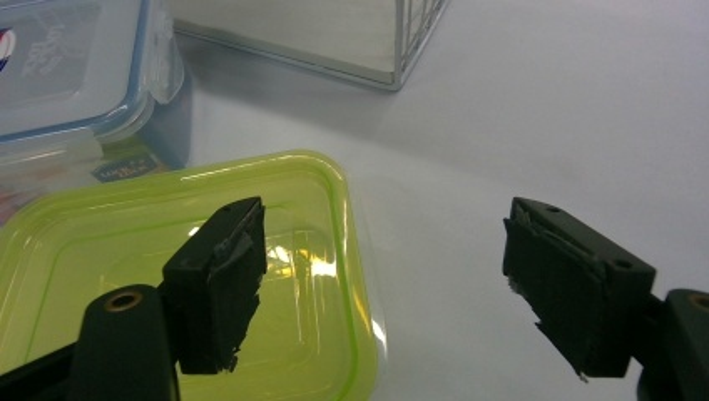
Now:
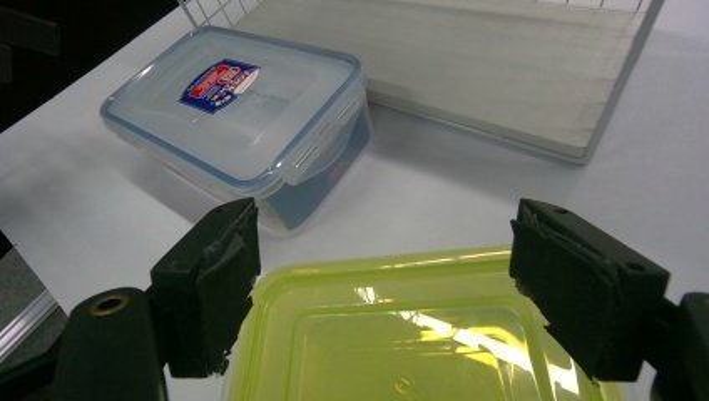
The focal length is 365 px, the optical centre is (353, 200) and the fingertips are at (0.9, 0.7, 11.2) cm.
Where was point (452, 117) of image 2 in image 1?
[273, 49]
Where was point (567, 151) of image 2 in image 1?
[378, 77]
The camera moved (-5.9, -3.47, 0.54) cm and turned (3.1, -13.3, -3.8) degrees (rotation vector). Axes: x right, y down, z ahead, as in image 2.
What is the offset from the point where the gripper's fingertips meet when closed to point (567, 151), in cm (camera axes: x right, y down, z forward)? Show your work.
In image 1: (378, 77)
Lens distortion: small
Corrected for the turn = (378, 77) rotated by (-3.1, 13.3, 3.8) degrees = (473, 98)
Disparity in x = 473 − 567 = -94 px
Pixels from centre = 473 − 353 = 120 px
Depth = (focal length × move right − pixels from centre × move ahead) ÷ disparity = (365 × (-5.9) − 120 × 0.54) ÷ (-94) = (-2153.5 − 64.8) ÷ (-94) = -2218.3 ÷ (-94) = 23.6 cm
Right of the camera = (x − centre x) × depth ÷ focal length = (567 − 353) × 23.6 ÷ 365 = 13.8 cm
Down from the camera = (y − centre y) × depth ÷ focal length = (151 − 200) × 23.6 ÷ 365 = -3.2 cm
From the fingertips = (right, down, depth) − fingertips = (13.8, -3.2, 23.6) − (0.9, 0.7, 11.2) = (12.9, -3.9, 12.4) cm
Is that point where the fingertips would close? no
